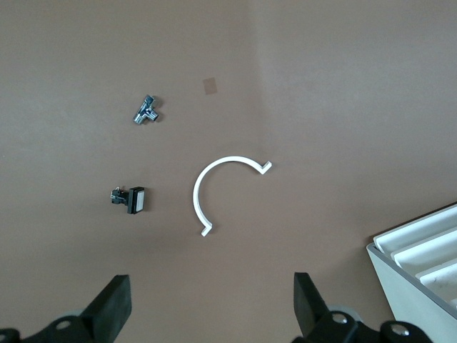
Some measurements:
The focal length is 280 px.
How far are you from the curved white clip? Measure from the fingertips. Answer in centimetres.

38.7

